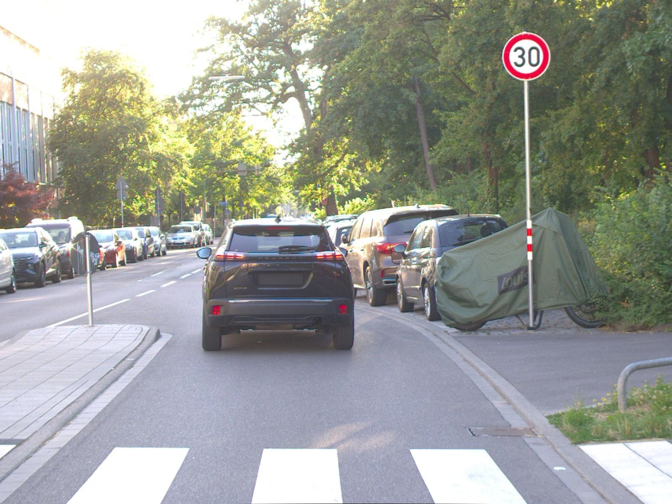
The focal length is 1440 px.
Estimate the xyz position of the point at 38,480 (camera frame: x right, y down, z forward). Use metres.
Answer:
(-1.80, 1.37, 8.71)

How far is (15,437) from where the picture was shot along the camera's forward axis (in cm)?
1027

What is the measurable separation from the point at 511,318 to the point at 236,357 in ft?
13.5

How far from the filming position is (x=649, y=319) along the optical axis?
57.2 ft

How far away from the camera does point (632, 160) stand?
1050 inches

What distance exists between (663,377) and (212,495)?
6.13 metres

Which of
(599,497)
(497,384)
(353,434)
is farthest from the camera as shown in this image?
(497,384)

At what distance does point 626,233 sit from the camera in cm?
1912

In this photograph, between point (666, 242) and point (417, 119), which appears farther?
point (417, 119)

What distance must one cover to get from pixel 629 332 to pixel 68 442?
362 inches

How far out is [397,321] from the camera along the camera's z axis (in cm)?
2166

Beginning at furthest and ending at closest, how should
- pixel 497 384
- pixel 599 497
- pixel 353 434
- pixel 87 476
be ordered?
1. pixel 497 384
2. pixel 353 434
3. pixel 87 476
4. pixel 599 497

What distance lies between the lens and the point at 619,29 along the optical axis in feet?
75.9

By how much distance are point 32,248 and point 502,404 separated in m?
28.8

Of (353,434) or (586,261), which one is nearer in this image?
(353,434)

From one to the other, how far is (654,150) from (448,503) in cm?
1906

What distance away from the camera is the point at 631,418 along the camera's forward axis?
34.6ft

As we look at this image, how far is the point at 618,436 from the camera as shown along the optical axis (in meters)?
10.1

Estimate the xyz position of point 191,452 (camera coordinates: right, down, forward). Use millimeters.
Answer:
(-979, 1352, 9781)

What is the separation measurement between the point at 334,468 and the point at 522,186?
26002 millimetres

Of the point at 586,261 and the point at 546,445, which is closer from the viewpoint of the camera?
the point at 546,445

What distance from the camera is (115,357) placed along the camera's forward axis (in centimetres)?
1614

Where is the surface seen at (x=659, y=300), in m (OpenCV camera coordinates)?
(3.95, 0.58, 17.53)
